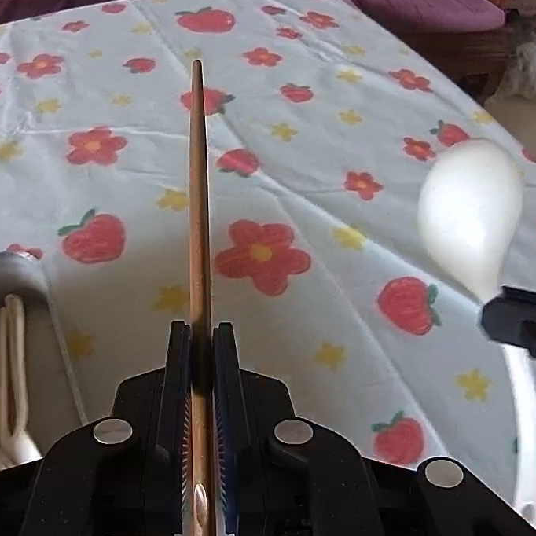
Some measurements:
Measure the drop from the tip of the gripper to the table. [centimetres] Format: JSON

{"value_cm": 16.3}

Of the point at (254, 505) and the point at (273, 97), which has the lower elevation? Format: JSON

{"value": "point at (273, 97)"}

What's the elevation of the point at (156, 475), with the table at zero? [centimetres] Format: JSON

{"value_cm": 20.0}

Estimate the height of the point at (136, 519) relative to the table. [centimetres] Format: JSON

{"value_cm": 20.1}

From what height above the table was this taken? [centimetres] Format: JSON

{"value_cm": 28.4}

